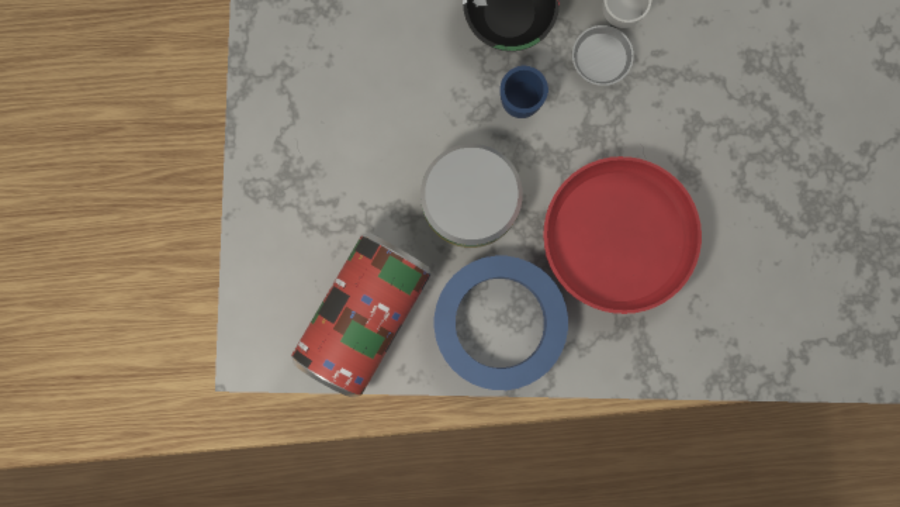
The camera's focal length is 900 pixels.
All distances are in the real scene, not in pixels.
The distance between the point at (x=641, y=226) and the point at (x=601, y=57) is 15.2 centimeters.
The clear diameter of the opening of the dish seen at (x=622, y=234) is 12.6 centimeters.
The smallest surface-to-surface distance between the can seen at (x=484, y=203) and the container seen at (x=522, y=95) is 3.7 centimeters.
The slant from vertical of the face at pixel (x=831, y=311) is 90 degrees.
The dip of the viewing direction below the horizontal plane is 85 degrees.
